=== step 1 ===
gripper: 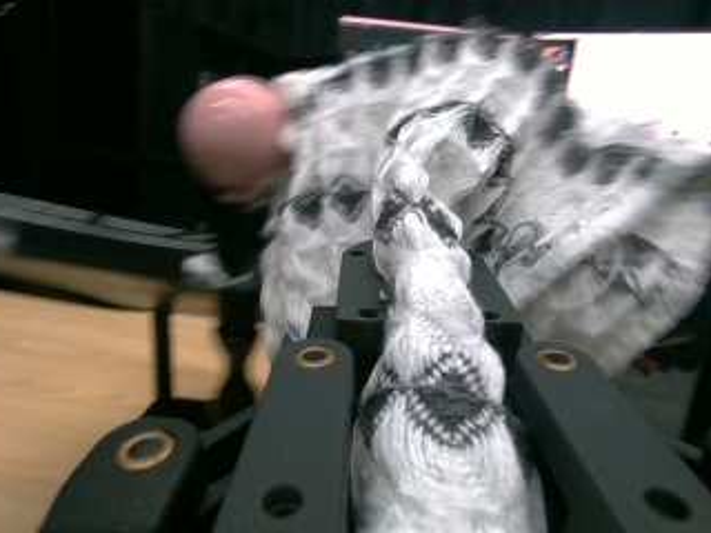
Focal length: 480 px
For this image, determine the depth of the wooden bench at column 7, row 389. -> About 0.439 meters.
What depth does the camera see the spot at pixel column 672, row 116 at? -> About 1.379 meters.
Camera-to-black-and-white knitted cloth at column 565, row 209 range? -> About 0.140 meters.
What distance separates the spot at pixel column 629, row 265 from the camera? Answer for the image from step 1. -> About 0.136 meters.
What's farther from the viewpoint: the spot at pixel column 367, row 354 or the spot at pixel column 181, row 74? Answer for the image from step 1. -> The spot at pixel column 181, row 74.
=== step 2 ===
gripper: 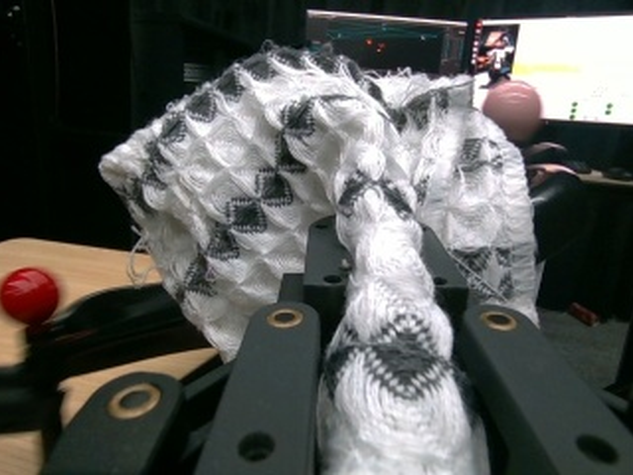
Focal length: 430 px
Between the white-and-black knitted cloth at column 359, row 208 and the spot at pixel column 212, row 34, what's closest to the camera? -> The white-and-black knitted cloth at column 359, row 208.
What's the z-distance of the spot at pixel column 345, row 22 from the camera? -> About 1.590 meters.
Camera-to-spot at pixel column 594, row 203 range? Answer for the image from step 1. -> About 0.139 meters.
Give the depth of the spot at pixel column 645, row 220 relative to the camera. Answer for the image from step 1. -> About 0.137 meters.
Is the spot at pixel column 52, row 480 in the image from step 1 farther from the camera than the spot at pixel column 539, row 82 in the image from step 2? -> No.
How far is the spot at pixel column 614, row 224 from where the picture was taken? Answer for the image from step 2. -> About 1.833 meters.
